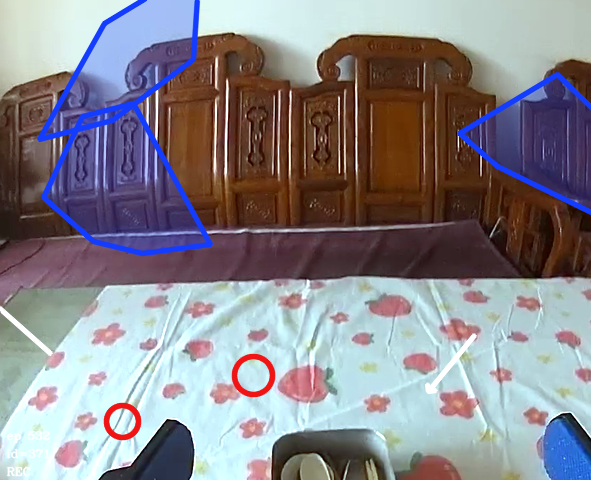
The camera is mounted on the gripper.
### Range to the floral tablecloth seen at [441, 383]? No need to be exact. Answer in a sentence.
From the lens, the floral tablecloth seen at [441, 383] is about 0.6 meters away.

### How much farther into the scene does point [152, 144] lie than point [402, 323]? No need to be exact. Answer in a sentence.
Relative to the camera, point [152, 144] is deeper than point [402, 323] by 0.8 meters.

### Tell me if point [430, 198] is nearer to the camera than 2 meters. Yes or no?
yes

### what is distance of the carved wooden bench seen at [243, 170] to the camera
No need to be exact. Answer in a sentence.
Measured from the camera, the carved wooden bench seen at [243, 170] is 1.5 meters away.

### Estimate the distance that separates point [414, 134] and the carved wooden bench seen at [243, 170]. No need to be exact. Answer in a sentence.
Going straight from point [414, 134] to the carved wooden bench seen at [243, 170] covers 0.6 meters.

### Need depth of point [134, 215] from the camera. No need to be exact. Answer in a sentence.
Point [134, 215] sits 1.5 meters from the camera.

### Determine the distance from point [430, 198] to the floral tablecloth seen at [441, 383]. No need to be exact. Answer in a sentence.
The floral tablecloth seen at [441, 383] lies at a distance from point [430, 198] of about 1.0 meters.

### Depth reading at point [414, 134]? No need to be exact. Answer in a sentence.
Along the camera's viewing axis, point [414, 134] is 1.4 meters out.

